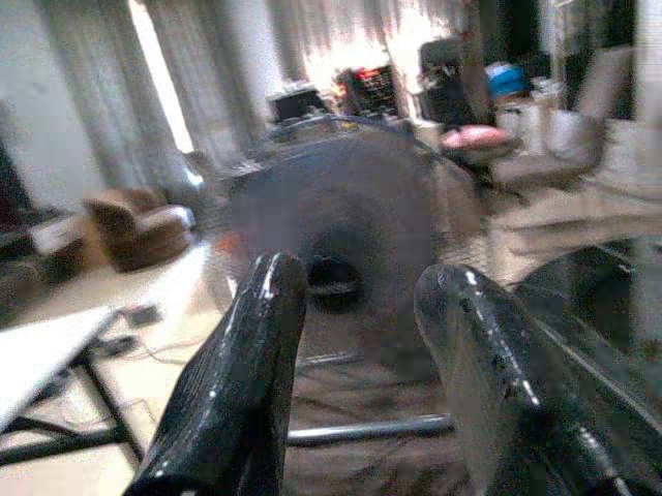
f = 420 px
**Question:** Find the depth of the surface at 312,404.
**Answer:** 0.775 m.

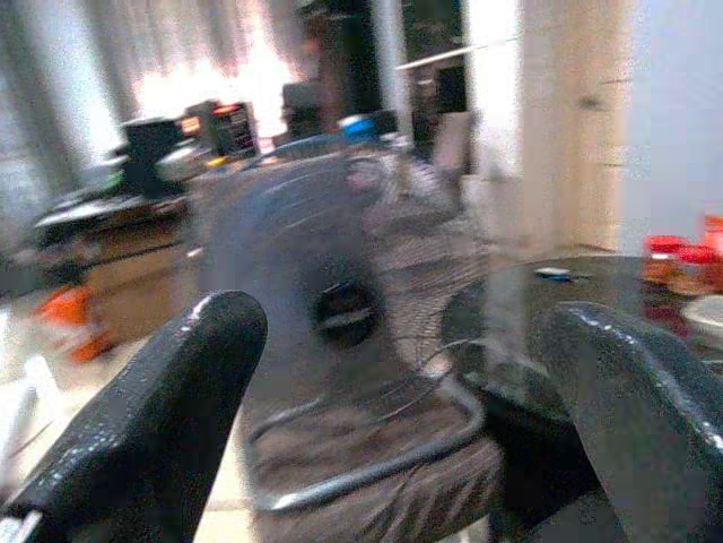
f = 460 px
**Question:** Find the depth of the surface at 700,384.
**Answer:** 0.064 m.

